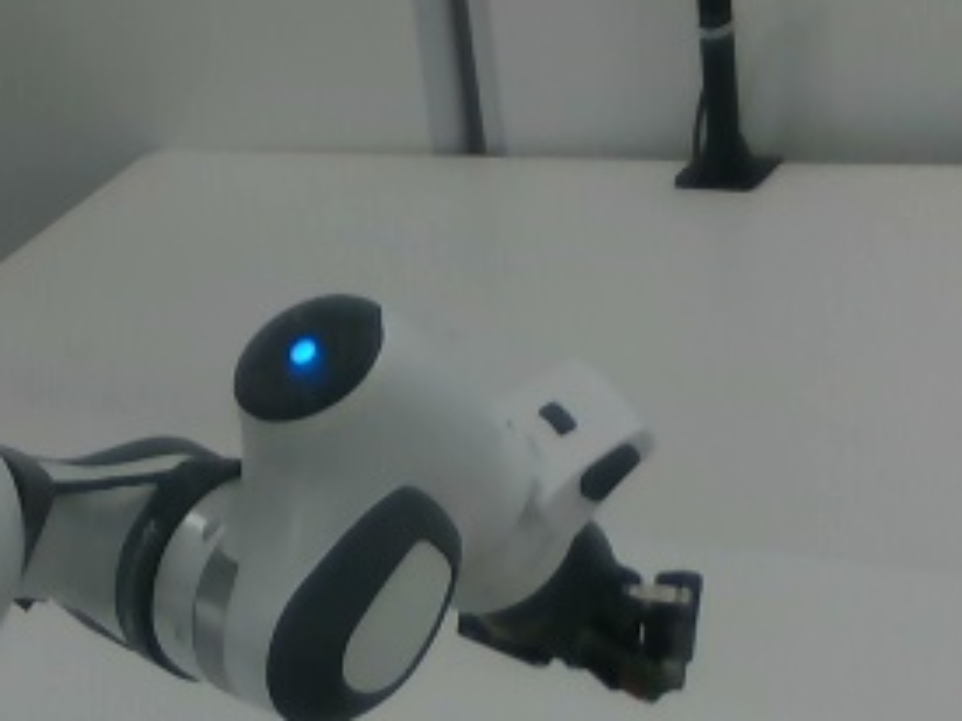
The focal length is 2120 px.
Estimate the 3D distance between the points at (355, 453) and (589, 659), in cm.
30.3
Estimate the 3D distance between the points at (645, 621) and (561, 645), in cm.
4.5
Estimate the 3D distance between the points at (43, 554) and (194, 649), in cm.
7.6
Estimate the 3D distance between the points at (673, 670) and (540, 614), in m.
0.14
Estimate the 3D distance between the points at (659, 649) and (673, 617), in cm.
5.7
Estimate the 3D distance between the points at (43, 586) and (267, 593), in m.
0.11
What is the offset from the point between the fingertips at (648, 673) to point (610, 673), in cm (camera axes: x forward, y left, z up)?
-0.3, 2.1, 0.0
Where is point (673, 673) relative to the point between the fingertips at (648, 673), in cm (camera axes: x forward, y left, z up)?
-2.6, -0.9, 0.1
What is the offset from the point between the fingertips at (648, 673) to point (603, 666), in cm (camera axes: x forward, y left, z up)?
-1.0, 2.6, 0.4
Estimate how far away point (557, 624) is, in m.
1.02
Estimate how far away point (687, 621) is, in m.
1.04
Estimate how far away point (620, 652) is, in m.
1.08
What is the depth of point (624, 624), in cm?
106.5
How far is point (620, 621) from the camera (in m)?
1.06
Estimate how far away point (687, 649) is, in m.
1.07
